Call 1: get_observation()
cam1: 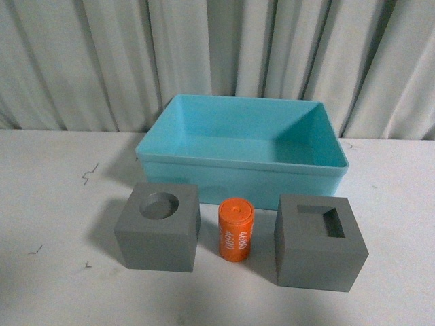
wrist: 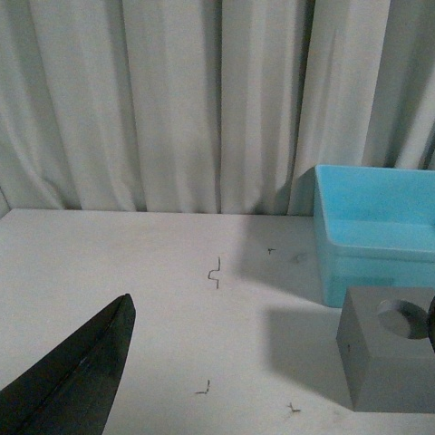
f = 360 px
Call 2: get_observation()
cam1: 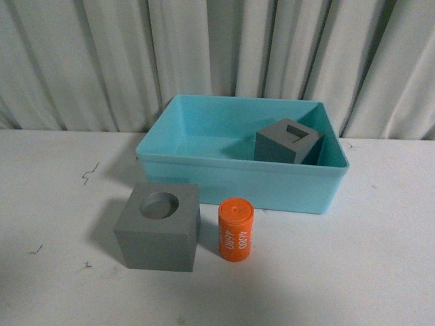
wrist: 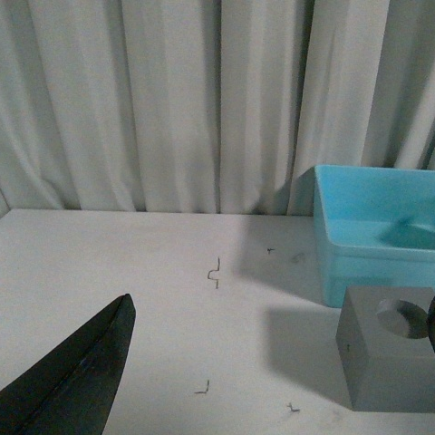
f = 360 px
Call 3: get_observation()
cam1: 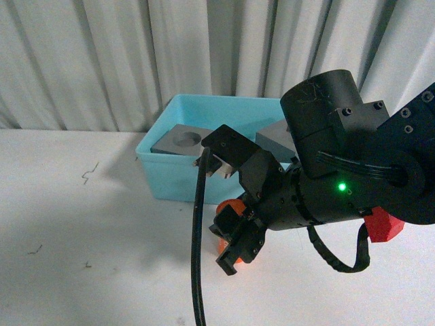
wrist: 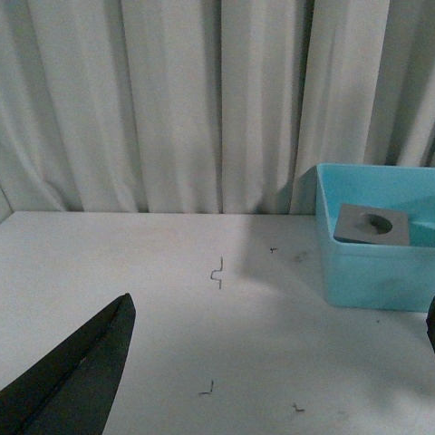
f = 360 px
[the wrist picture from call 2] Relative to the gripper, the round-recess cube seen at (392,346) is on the right.
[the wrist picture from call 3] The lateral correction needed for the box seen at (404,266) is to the right.
